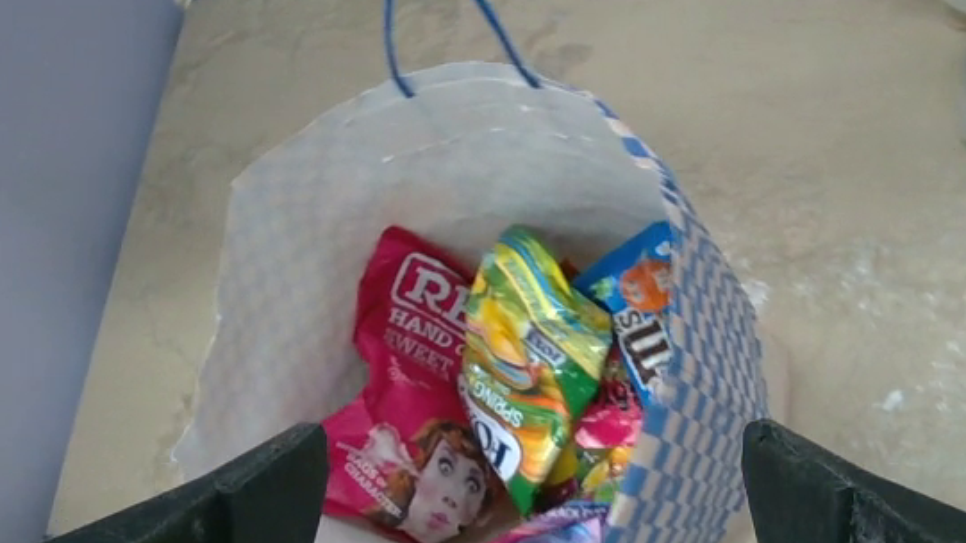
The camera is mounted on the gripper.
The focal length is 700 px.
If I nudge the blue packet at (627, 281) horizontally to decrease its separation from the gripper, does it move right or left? left
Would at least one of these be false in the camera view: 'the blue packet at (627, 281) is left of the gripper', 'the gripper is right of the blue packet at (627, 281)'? yes
